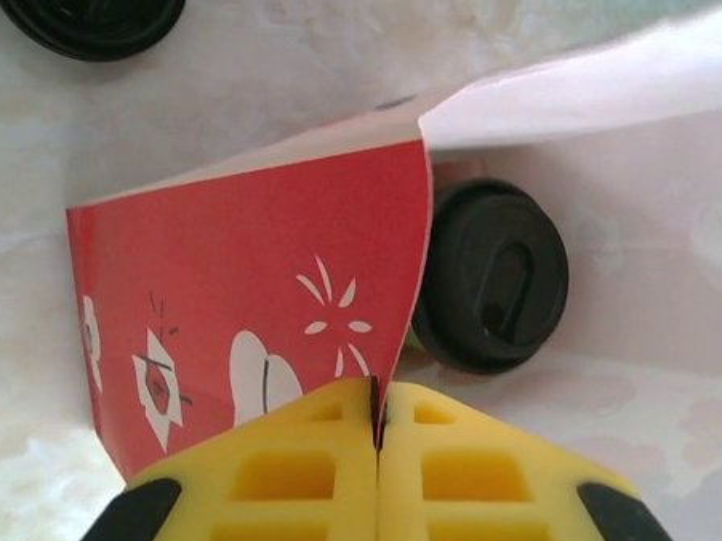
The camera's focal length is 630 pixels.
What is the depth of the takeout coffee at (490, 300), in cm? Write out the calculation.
Real size ≈ 8.3 cm
Opposite edges: (475, 373), (515, 185)
Apparent size = √((515 − 475)² + (373 − 185)²) = 192 px
Depth = focal length × real size ÷ apparent size = 630 × 8.3 ÷ 192 = 27.2 cm
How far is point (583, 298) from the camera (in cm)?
29.3
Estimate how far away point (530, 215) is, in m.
0.276
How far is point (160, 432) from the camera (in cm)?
19.1
